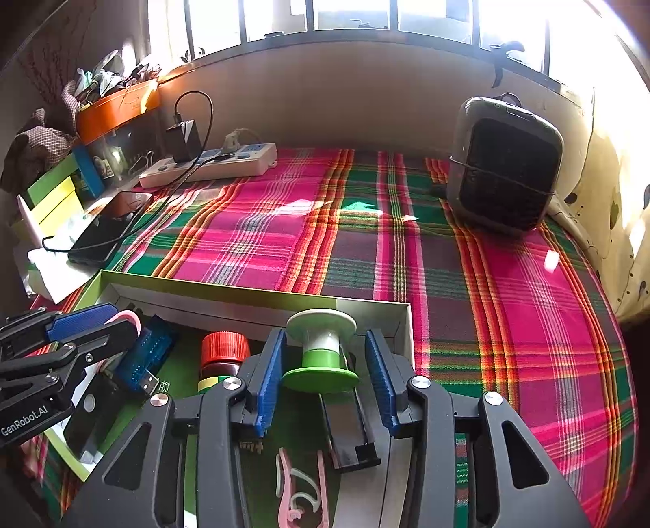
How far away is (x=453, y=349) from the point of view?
0.453 ft

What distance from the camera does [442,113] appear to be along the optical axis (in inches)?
12.38

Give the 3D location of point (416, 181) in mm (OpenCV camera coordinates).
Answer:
(121, -119, 294)

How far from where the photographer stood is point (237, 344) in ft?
0.390

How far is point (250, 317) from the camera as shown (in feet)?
0.475

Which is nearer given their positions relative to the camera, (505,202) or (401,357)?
(401,357)

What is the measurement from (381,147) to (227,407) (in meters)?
0.433

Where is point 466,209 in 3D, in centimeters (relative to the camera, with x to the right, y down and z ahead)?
(14.5, -6.4, 21.8)

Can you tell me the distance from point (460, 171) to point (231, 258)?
0.229 meters

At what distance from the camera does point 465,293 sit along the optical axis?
6.61 inches

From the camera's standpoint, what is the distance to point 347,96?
0.343m

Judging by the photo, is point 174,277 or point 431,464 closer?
point 431,464

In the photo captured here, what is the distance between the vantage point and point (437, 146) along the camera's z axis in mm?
354

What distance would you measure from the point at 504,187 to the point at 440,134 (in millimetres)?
219

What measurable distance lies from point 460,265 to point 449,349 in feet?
0.269

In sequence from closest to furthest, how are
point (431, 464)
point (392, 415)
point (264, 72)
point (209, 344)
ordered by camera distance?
point (431, 464) < point (392, 415) < point (209, 344) < point (264, 72)

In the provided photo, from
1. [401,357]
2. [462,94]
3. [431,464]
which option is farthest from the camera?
[462,94]

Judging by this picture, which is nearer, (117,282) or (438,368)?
(438,368)

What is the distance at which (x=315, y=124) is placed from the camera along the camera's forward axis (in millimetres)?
391

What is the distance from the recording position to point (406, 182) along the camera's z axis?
0.292 meters

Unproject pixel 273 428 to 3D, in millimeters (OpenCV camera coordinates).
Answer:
(-26, 82, 111)

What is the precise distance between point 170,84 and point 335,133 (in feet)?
1.396
